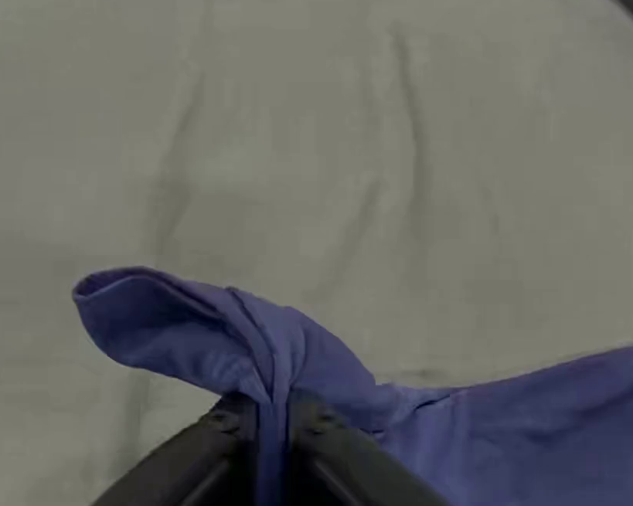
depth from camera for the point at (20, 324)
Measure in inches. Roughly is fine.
7 inches
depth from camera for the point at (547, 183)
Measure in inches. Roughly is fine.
13 inches
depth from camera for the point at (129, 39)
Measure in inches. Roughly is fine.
12 inches
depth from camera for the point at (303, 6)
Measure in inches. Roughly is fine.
15 inches
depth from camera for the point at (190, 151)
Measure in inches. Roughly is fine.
10 inches
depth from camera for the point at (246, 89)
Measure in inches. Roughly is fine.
12 inches
